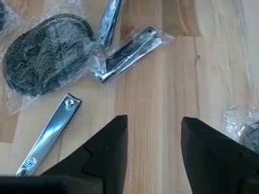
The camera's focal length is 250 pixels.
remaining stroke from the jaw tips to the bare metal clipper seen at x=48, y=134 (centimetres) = 9
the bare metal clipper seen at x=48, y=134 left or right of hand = left
